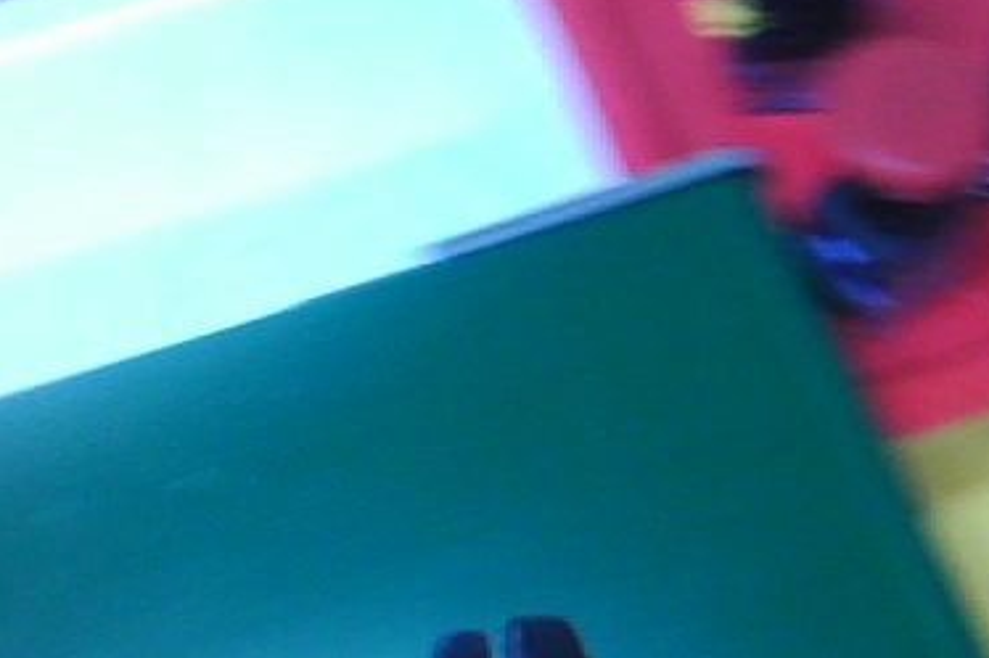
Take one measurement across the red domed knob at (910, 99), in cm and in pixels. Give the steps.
True span ≈ 3.5 cm
Endpoints: (910, 40), (910, 196)
Span in pixels = 196 - 40 = 156 px
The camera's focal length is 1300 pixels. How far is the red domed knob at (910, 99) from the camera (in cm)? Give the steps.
Distance = focal length · true span / span in pixels = 1300 · 3.5 / 156 = 29.2 cm
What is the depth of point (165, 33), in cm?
40.9
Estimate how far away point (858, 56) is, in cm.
28.7
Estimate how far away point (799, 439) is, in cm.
26.4
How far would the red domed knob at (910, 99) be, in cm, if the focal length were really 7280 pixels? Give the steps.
Distance = focal length · true span / span in pixels = 7280 · 3.5 / 156 = 163.3 cm
